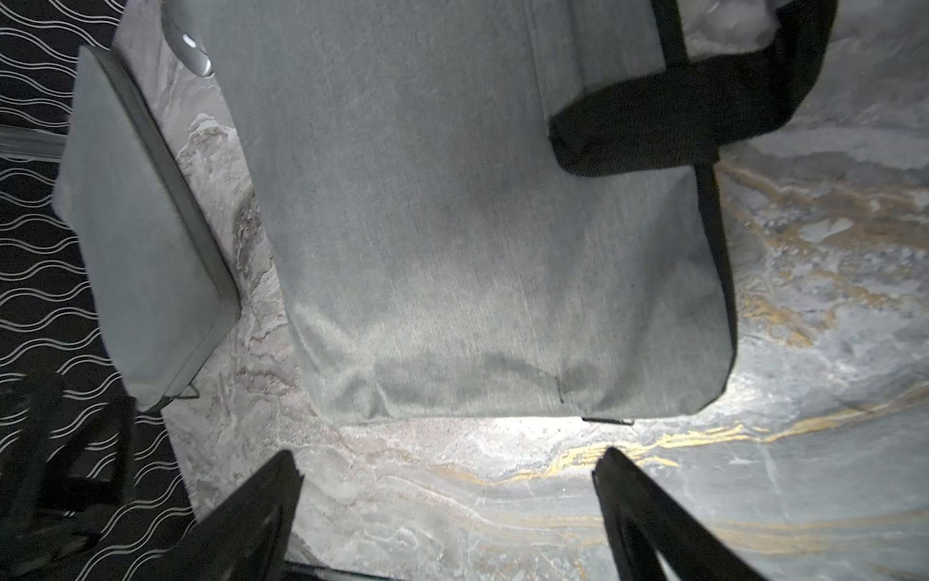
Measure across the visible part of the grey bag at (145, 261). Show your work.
True span ≈ 42.5 cm
Endpoints: (73, 99), (195, 372)
Span in pixels = √((195 - 73)² + (372 - 99)²) = 299 px
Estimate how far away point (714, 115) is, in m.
0.135
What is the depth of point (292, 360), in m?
0.350
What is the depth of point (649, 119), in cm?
13.6
